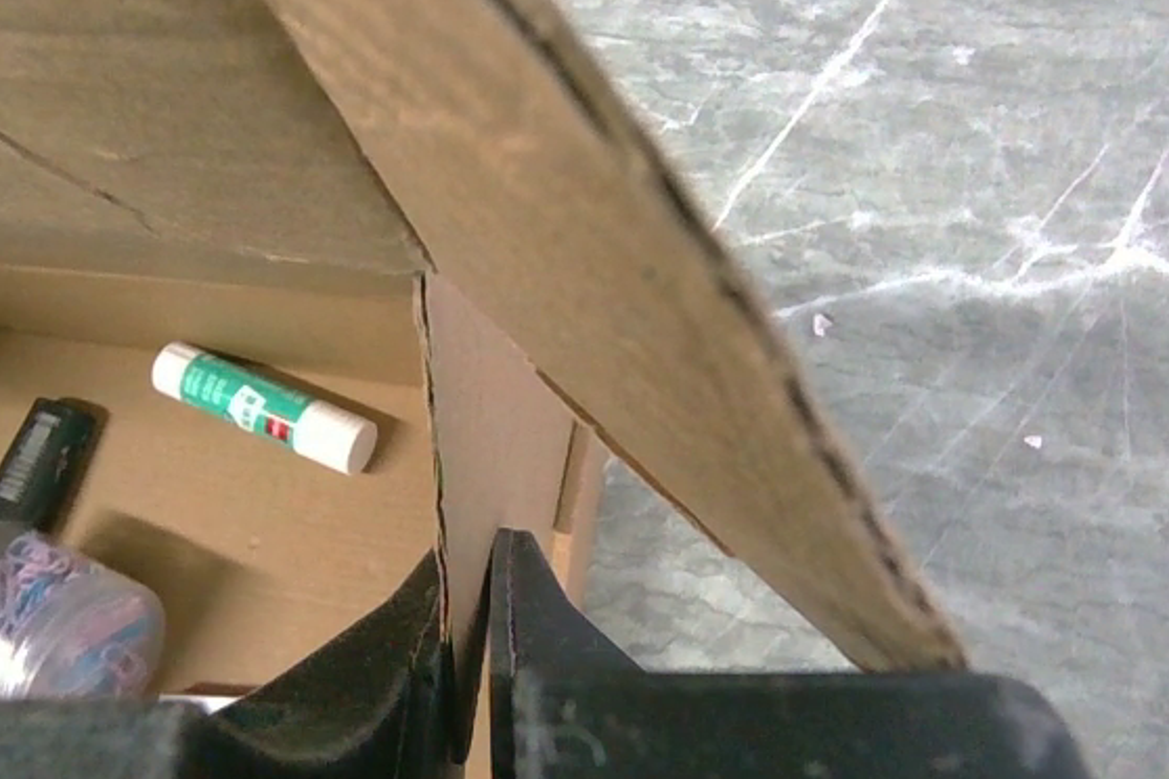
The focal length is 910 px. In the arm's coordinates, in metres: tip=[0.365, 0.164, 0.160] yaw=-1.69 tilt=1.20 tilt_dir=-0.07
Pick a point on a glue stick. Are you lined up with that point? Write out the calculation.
Glue stick: at (288, 417)
Spot straight below the gripper: (576, 645)
Error right in the image ≈ -0.092 m
Error up in the image ≈ 0.074 m
Image right, in the arm's axes = (cos(yaw), sin(yaw)) = (cos(-1.69), sin(-1.69)) = (-0.119, -0.993)
Image up, in the arm's axes = (-sin(yaw), cos(yaw)) = (0.993, -0.119)
Move = error right × image right + error up × image up = -0.092 × (-0.119, -0.993) + 0.074 × (0.993, -0.119) = (0.084, 0.083) m
New position = tip + move = (0.365, 0.164) + (0.084, 0.083) = (0.449, 0.247) m
Distance to move = √(0.084² + 0.083²) = 0.118 m
Lined up (within 0.02 m)? 0.118 ≥ 0.02, so no
